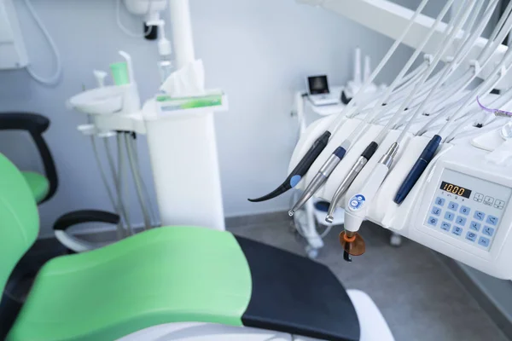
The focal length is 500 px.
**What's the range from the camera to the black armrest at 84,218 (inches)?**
78 in

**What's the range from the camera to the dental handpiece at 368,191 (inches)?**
37 in

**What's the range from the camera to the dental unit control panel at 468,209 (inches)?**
35 in

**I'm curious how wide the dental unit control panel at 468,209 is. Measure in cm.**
13 cm

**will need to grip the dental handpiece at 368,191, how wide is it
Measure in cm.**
3 cm

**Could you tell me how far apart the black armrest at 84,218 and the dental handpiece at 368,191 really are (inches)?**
54 in

